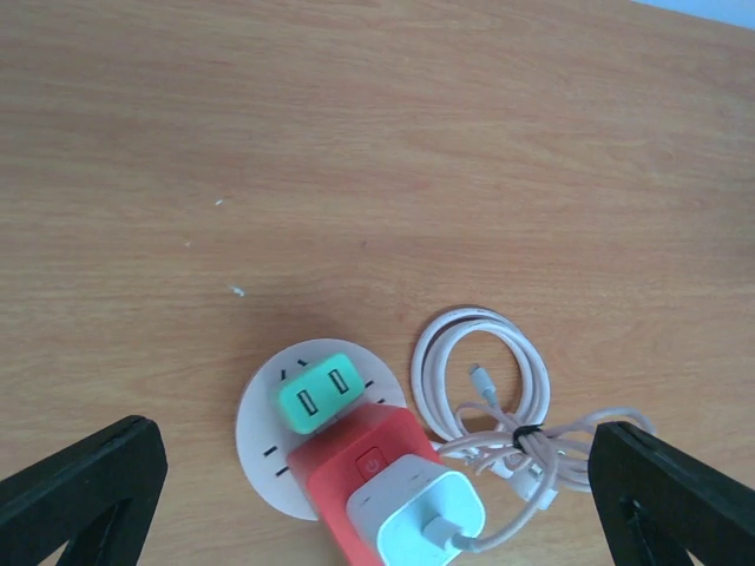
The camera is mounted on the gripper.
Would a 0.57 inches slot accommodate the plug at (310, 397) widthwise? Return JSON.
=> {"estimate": false}
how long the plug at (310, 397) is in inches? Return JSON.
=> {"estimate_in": 1.6}
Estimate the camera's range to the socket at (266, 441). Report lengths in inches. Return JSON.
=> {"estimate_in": 9.9}
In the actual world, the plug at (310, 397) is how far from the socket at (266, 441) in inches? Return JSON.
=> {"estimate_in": 2.1}
